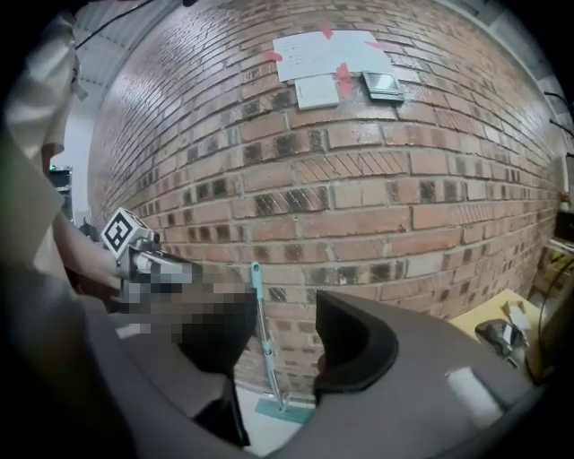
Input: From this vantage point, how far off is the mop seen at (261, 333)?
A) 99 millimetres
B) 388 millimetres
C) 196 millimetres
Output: B)
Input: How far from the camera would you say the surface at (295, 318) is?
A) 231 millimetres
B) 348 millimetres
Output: B)
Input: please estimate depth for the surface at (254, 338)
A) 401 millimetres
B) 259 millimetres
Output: A)
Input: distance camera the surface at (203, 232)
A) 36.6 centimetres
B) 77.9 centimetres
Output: A)
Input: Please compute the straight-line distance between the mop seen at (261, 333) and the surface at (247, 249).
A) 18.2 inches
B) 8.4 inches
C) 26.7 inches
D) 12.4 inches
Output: D)
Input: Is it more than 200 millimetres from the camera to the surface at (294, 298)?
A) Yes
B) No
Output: A)
